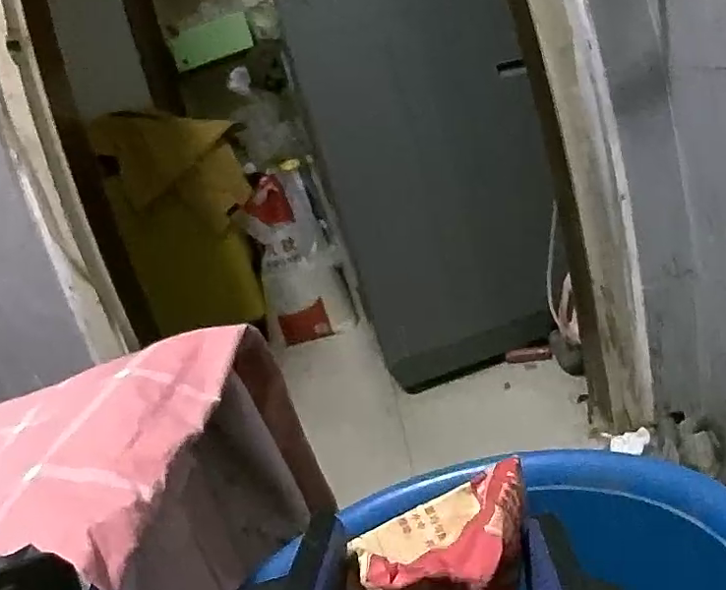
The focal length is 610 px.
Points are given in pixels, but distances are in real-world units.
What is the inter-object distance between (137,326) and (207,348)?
0.550 m

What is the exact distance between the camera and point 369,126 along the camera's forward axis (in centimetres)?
107.7

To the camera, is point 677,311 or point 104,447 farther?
point 677,311

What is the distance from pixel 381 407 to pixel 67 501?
1.077 m

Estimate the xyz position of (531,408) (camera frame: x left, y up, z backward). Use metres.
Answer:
(-0.314, -0.210, -1.085)

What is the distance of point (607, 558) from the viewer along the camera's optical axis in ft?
0.885

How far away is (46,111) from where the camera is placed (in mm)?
739

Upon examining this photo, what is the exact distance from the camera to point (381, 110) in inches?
42.24

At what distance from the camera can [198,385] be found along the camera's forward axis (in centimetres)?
34.1

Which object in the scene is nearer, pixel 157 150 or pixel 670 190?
pixel 670 190

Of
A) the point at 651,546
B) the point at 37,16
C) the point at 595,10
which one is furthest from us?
the point at 37,16

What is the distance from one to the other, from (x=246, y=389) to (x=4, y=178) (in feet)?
1.859

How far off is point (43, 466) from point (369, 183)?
0.919m

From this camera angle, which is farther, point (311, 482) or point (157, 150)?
point (157, 150)

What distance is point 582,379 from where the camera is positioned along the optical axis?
110.9cm

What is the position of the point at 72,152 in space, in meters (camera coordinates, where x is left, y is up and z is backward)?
(0.423, 0.215, -0.792)

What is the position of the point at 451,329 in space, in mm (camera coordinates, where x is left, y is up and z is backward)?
(-177, -70, -1211)

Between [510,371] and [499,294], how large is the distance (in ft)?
0.547

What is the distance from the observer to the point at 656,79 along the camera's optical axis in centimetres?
70.7

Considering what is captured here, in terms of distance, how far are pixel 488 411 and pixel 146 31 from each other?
158.2 centimetres

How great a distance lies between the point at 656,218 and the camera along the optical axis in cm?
77.2

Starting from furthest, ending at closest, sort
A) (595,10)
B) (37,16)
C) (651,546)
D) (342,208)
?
(342,208)
(37,16)
(595,10)
(651,546)

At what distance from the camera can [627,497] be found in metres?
0.256
